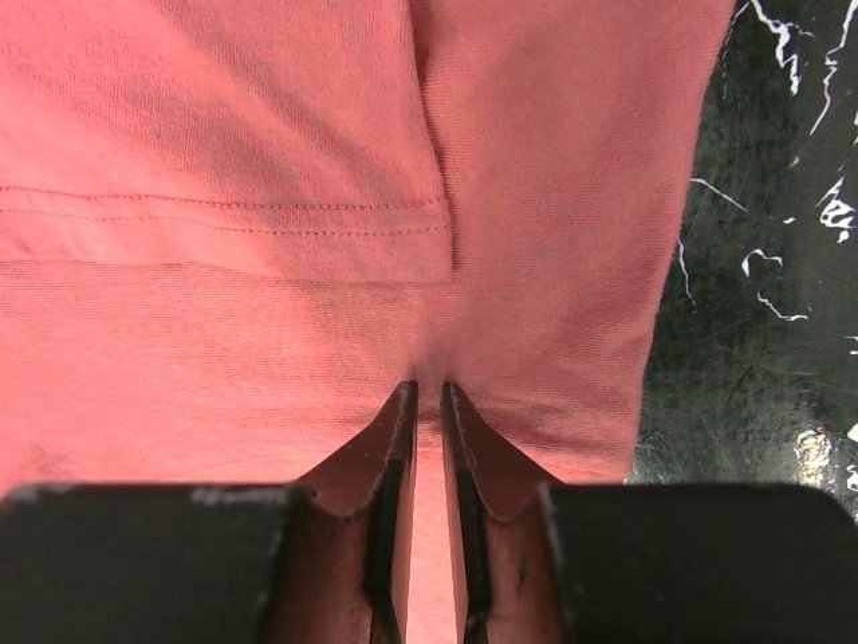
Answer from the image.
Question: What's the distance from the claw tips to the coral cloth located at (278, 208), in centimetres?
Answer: 6.4

